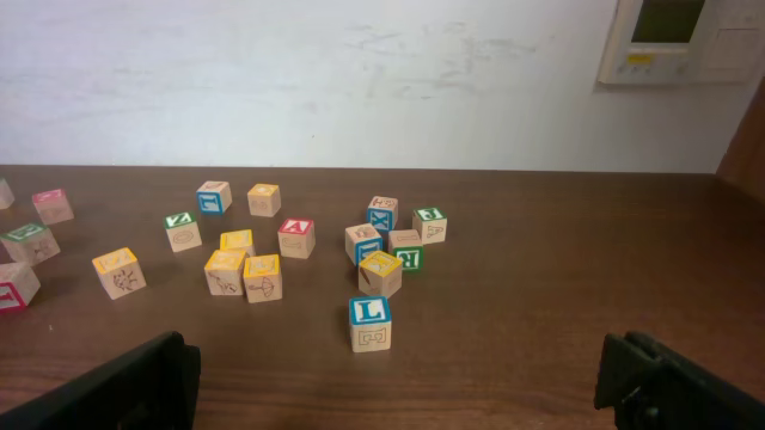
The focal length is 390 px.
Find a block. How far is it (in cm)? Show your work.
Location: (117, 269)
Opposite edges: (111, 252), (128, 293)
Apparent size = sqrt((128 - 111)^2 + (293 - 252)^2) = 44 px
True size: about 4.1 cm
Distance = focal length * true size / apparent size = 390 * 4.1 / 44 = 36.3 cm
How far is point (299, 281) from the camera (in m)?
0.383
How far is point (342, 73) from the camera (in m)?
0.562
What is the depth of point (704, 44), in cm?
54.2
